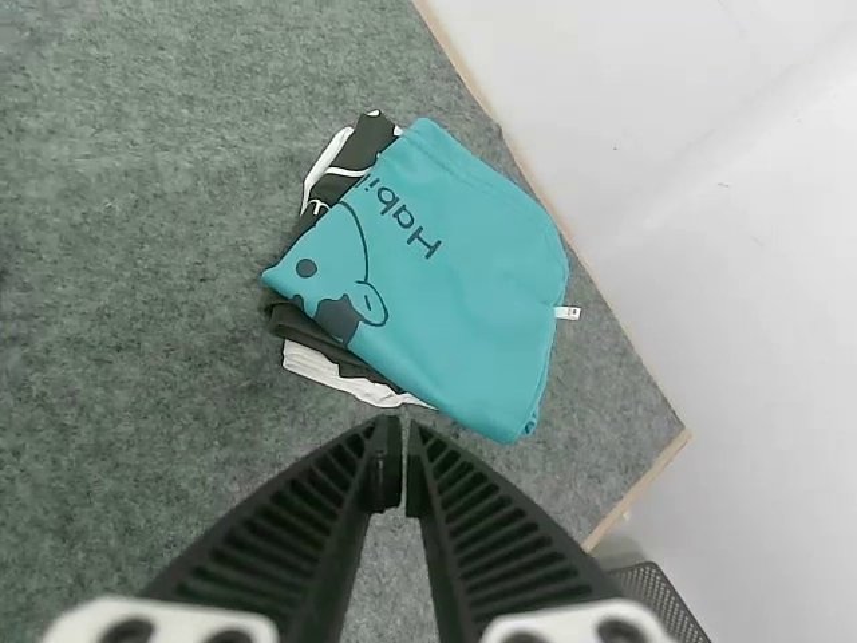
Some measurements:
Input: How about the teal shirt at (435, 275), does it exceed 30 cm across? (Y/N)
Output: N
